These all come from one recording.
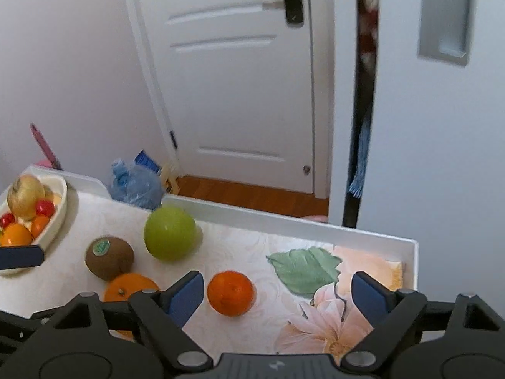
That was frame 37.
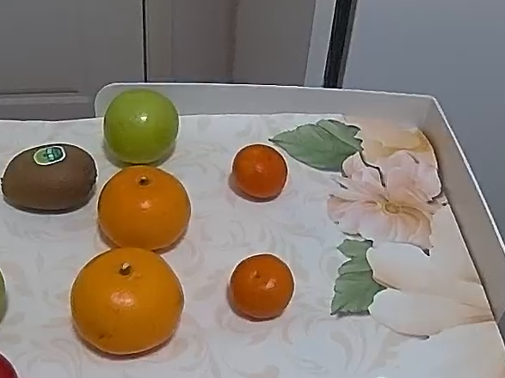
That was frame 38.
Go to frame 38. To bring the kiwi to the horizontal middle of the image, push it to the right.
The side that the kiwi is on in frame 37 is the left.
